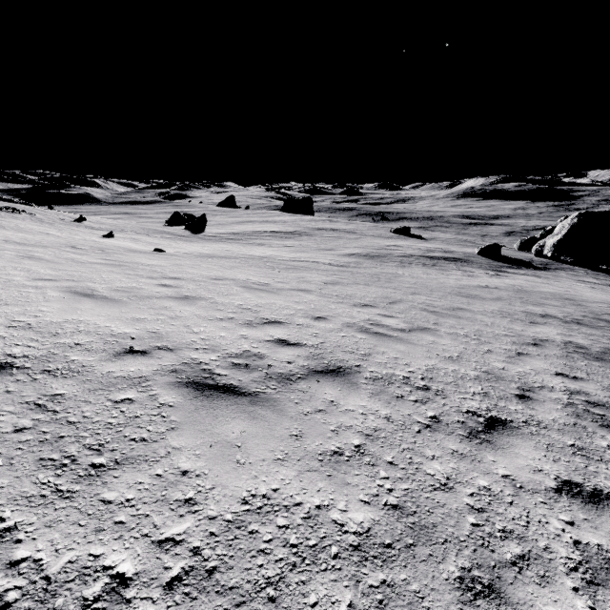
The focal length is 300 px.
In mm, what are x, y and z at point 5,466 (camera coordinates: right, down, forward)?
(-2127, 1146, 2164)

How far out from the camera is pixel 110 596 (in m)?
1.60

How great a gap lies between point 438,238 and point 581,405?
4088 centimetres

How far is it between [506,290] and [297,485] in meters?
16.8

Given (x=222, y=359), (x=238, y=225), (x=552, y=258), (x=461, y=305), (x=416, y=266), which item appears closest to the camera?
(x=222, y=359)

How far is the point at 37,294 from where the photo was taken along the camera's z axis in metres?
5.45

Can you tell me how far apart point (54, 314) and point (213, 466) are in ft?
13.2

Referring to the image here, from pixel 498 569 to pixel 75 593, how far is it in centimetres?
265

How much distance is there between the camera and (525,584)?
2.10 meters

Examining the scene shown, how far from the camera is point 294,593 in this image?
178 centimetres

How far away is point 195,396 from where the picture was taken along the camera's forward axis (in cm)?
339

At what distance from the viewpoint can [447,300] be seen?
40.1 ft

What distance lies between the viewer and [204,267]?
12117mm

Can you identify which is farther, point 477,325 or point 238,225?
point 238,225

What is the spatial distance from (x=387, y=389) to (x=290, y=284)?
7020mm

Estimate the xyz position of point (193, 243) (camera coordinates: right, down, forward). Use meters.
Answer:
(-9.02, -4.95, 24.58)

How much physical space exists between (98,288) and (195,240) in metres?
21.5

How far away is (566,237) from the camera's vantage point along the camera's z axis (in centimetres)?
3166

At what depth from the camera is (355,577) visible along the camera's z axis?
1.93 metres

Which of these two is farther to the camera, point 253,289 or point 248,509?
point 253,289

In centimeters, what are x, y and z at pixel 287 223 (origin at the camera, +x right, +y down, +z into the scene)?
(-307, -1418, 5306)

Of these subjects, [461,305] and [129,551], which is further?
[461,305]

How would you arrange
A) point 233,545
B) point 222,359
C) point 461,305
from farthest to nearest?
point 461,305
point 222,359
point 233,545
